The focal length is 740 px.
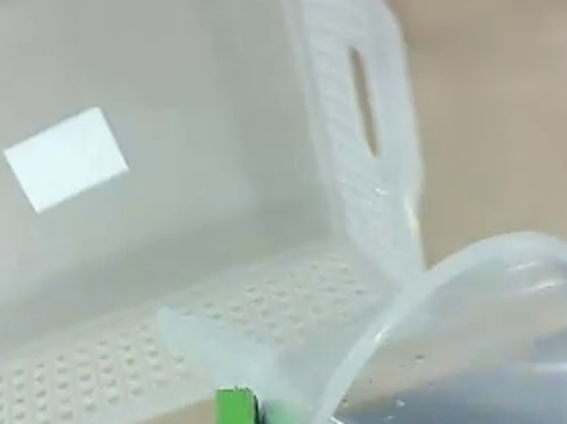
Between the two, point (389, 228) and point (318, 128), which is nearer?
point (389, 228)

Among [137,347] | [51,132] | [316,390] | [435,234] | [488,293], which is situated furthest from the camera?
[435,234]

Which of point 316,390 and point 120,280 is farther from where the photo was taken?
point 120,280

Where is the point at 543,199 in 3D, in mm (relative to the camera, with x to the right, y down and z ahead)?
(167, -9, 453)

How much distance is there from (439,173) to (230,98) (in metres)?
0.134

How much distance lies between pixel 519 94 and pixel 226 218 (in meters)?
0.186

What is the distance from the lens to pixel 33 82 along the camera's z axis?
327 millimetres

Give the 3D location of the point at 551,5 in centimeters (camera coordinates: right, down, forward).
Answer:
(15.7, -12.2, 40.0)

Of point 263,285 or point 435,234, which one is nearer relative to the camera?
point 263,285

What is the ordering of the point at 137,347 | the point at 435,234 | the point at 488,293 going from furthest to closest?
the point at 435,234, the point at 137,347, the point at 488,293

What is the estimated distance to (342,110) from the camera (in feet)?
1.155

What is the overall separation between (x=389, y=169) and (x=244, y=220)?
94 mm

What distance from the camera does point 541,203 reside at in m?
0.453

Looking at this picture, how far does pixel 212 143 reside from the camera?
367 millimetres

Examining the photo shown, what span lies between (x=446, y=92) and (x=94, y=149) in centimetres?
19.2

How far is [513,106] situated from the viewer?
0.417 m

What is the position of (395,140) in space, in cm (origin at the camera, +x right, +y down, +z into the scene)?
(4.9, -3.1, 31.6)

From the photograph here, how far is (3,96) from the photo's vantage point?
32.5cm

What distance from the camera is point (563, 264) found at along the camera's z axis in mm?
156

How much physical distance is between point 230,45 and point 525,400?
0.756 feet

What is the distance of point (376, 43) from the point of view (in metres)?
0.298

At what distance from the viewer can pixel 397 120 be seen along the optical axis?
0.311 meters
